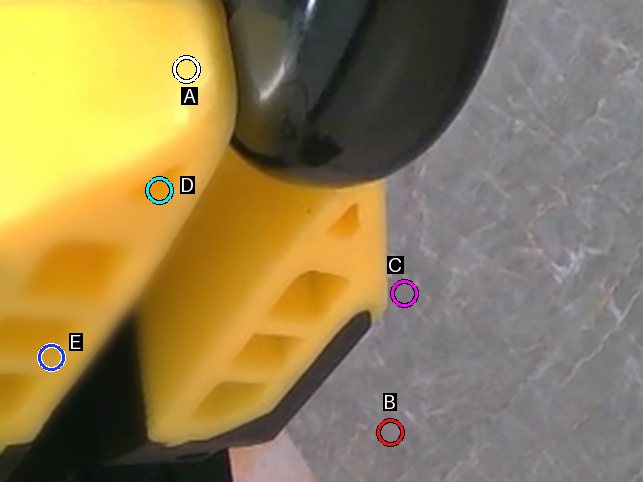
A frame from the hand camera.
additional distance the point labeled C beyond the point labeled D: 41.1 cm
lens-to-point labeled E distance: 10.8 cm
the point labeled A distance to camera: 9.1 cm
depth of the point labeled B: 57.7 cm
